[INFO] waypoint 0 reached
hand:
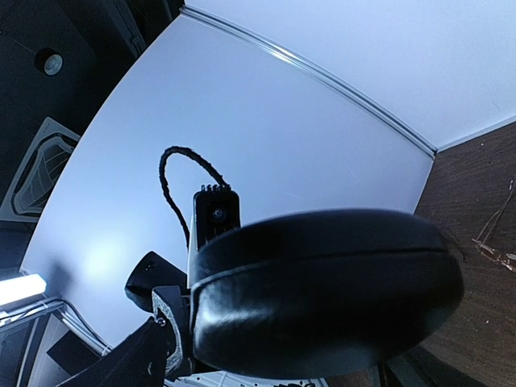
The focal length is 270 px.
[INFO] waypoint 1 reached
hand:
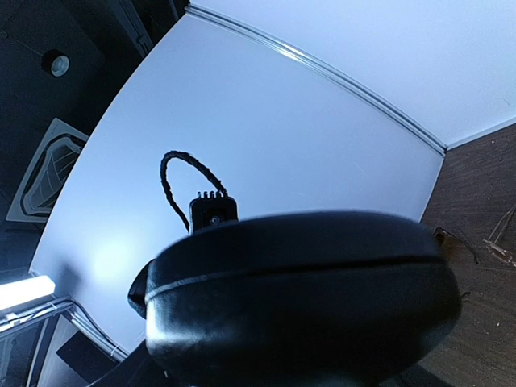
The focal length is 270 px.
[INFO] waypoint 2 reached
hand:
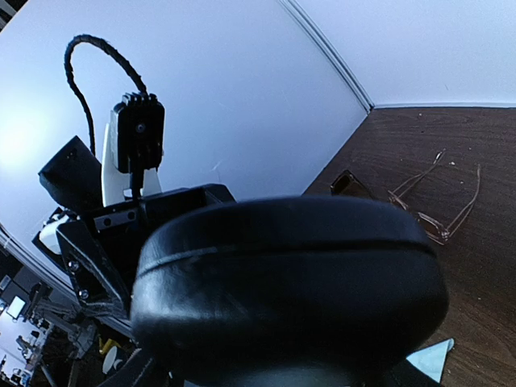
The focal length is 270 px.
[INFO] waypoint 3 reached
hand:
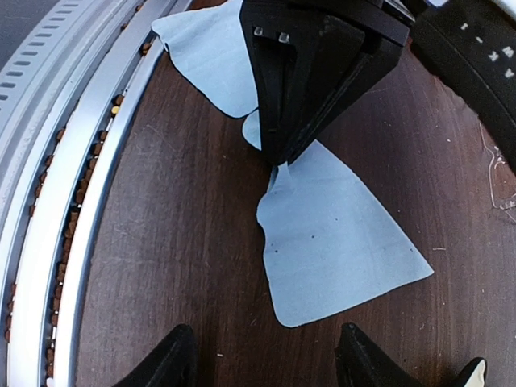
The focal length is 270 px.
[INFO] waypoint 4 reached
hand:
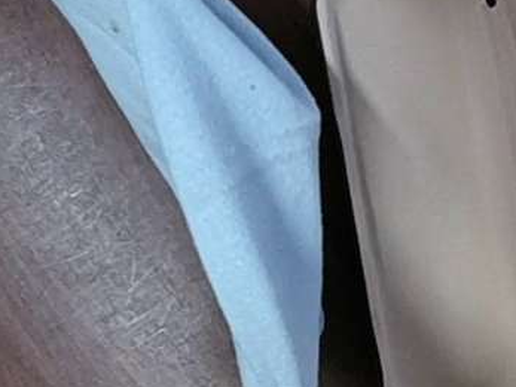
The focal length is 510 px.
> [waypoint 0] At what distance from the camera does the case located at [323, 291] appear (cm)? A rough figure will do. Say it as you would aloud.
five centimetres
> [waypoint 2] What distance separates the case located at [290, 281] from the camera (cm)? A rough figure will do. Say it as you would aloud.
five centimetres
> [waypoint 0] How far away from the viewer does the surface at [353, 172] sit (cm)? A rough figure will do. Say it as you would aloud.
seventy-four centimetres
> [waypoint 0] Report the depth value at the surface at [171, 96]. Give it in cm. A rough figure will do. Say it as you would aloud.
seventy-two centimetres
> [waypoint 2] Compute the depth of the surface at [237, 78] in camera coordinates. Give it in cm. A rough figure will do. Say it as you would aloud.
sixty-seven centimetres
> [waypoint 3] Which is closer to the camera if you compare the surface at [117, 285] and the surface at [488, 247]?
the surface at [117, 285]
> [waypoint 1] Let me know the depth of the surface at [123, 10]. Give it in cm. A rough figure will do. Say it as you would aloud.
one hundred ninety-six centimetres
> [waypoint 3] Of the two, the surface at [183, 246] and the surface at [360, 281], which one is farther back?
the surface at [360, 281]
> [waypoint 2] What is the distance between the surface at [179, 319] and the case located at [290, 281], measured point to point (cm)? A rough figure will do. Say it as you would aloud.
two centimetres
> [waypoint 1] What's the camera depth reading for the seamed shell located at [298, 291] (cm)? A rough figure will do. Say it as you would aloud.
four centimetres
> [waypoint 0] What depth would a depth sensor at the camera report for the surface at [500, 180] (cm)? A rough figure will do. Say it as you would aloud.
thirty-nine centimetres
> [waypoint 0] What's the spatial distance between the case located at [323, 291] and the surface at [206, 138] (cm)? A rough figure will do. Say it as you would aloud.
seventy-one centimetres
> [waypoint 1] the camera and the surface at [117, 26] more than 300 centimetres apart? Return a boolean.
false
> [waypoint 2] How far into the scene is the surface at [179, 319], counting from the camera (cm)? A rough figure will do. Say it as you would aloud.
five centimetres
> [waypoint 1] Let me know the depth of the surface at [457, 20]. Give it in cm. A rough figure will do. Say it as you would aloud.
thirty-five centimetres
